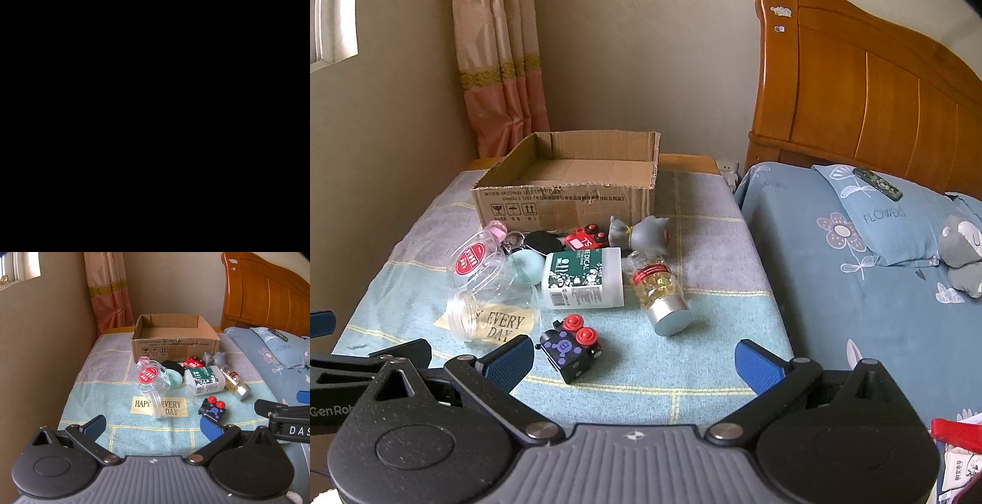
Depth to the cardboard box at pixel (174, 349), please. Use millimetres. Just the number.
385
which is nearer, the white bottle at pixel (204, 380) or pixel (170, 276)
white bottle at pixel (204, 380)
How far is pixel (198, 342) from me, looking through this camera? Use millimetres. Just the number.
369
